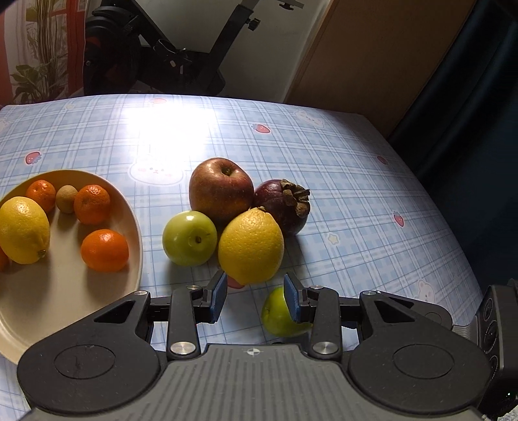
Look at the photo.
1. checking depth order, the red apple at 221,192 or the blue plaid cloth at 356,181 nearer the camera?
red apple
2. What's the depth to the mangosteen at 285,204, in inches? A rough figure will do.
9
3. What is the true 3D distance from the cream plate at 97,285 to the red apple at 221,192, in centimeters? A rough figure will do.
14
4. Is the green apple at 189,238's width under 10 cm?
yes
